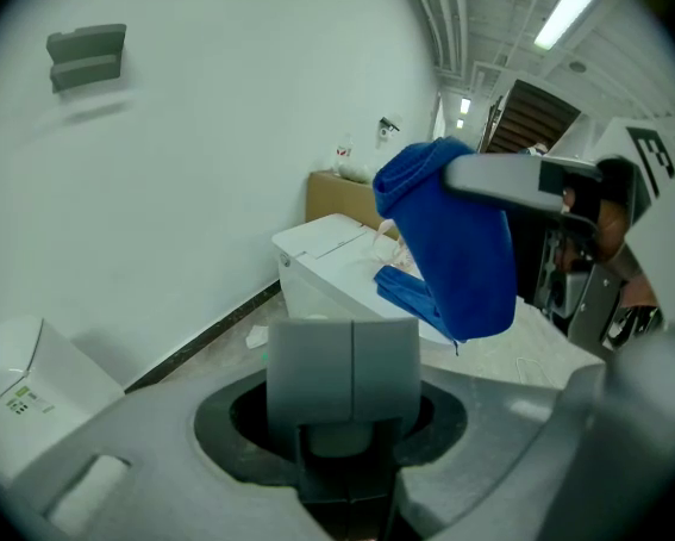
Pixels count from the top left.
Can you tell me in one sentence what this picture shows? A wide-angle view from a robot's gripper shows a blue fabric item held up by another grey gripper on the right, with white boxy objects beside a white wall.
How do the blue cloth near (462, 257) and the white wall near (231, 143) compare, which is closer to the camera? the blue cloth
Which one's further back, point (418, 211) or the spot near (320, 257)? the spot near (320, 257)
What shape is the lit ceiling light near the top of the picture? A long, thin rectangle
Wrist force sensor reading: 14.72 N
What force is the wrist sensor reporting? The wrist sensor is reporting a force of 14.72 N.
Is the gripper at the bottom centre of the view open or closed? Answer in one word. Closed
